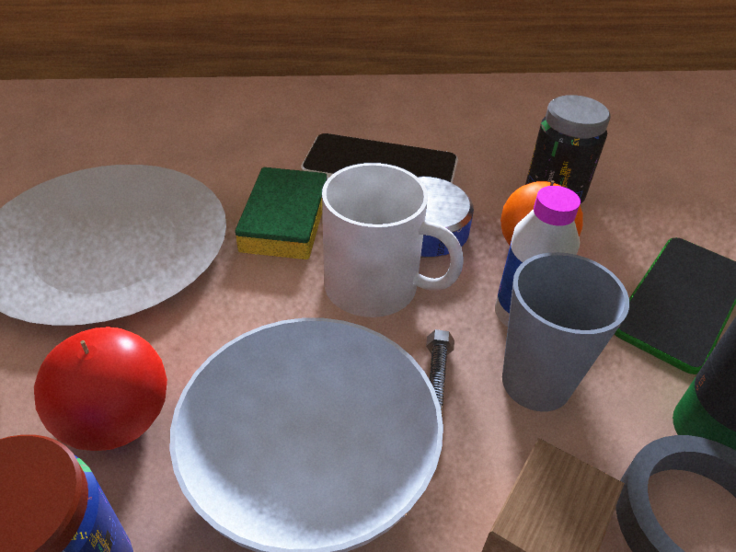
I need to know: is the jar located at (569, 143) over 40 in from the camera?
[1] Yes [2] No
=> 2
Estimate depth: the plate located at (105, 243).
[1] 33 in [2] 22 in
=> 2
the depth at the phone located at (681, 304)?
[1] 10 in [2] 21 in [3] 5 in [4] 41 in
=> 2
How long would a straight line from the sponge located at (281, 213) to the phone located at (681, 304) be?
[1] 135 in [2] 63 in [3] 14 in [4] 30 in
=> 3
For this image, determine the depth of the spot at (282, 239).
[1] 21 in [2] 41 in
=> 1
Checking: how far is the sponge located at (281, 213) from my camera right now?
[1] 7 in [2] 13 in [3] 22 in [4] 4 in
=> 3
